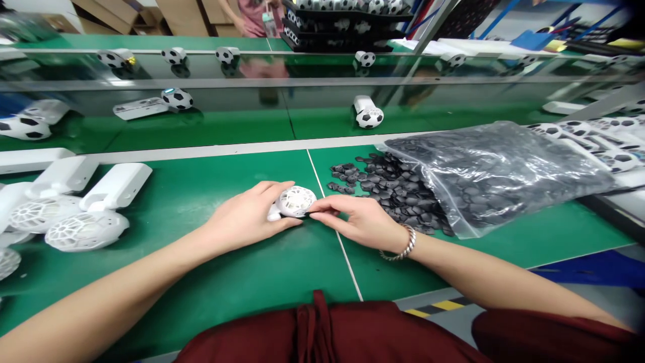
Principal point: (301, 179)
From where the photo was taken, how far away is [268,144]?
35.9 cm

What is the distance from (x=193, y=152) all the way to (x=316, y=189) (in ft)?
0.930

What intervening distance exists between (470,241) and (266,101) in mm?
1915

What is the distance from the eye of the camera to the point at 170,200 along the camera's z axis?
272mm

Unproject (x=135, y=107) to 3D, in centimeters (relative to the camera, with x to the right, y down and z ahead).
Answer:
(-39.3, -22.6, 37.2)

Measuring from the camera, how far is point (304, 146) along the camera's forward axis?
14.09 inches

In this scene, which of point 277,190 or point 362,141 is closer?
point 277,190

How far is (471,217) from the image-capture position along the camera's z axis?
24.5 cm

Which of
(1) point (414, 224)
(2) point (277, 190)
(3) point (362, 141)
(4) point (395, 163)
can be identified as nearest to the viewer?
(2) point (277, 190)

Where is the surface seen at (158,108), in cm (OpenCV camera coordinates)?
(-36.0, -23.9, 39.6)

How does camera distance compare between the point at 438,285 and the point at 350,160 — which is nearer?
the point at 438,285

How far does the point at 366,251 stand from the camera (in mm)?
237

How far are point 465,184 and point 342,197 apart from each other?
0.237m

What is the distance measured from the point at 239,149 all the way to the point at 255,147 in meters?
0.035

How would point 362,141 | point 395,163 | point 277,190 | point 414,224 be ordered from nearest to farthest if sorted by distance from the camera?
point 277,190 → point 414,224 → point 395,163 → point 362,141

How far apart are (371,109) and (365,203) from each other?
0.342 m

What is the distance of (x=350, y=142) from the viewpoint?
35.8 cm

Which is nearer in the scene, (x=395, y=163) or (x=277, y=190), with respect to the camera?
(x=277, y=190)

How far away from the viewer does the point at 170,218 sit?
0.251 metres

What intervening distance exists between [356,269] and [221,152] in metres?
0.367

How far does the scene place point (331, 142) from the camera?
0.363 metres

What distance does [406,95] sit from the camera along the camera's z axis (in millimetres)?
1943

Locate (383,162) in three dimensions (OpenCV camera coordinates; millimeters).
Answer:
(177, -48, 338)
